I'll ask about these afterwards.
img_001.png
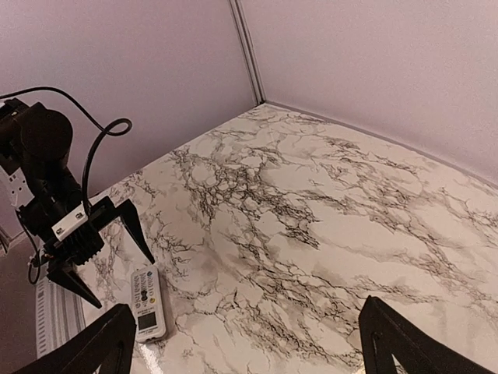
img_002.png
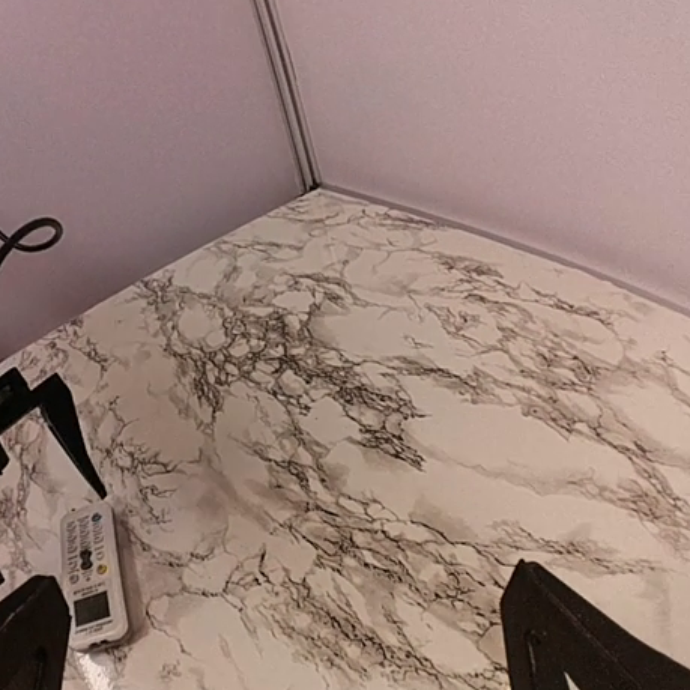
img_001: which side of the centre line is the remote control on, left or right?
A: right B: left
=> B: left
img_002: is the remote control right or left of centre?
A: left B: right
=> A: left
